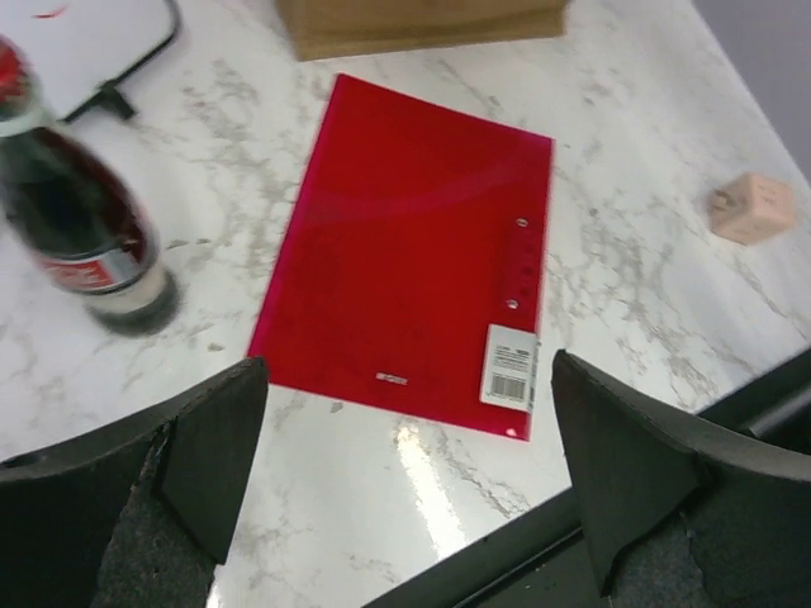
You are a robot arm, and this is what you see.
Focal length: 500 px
[request] Say the depth of the red folder @ (412, 253). Measure in metres. Round it. Leave out the unit.
[reply] 0.45
[request] Work out how far the cola bottle @ (71, 209) is from the camera's viewpoint. Measure in metres. Round it. Leave out the unit.
[reply] 0.22
[request] In this picture, the cola bottle @ (71, 209) is left of the gripper or right?
[reply] left
